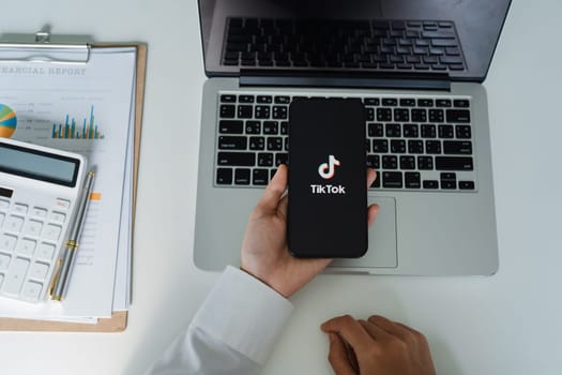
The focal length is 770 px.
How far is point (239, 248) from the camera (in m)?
0.799
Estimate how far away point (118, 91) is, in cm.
86.2
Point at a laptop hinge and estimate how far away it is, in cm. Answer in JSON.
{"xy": [345, 79], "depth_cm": 84.6}
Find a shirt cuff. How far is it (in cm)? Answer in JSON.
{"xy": [244, 314], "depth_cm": 77.1}
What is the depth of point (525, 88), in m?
0.864
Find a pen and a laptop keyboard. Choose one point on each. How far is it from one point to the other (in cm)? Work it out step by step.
Pen: at (71, 244), depth ≈ 80.4 cm
Laptop keyboard: at (390, 139), depth ≈ 83.0 cm
Offset in the image plane ≈ 35.5 cm
Depth offset = 83.0 − 80.4 = 2.6 cm
Straight-line distance = √(offset in the image plane² + depth offset²) = √(35.5² + 2.6²) = 35.6 cm
